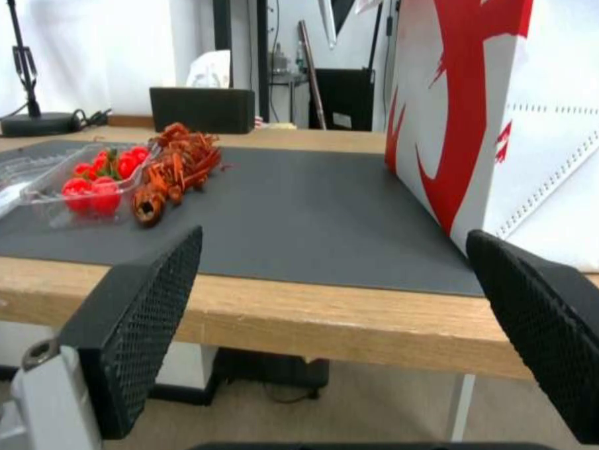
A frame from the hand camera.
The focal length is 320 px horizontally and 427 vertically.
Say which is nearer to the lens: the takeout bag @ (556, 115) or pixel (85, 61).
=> takeout bag @ (556, 115)
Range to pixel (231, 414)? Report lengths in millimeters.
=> 1073
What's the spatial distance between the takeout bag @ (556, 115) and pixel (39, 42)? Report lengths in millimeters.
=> 1129
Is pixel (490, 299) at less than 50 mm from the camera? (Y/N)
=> N
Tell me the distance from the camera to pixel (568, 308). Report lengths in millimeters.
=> 73
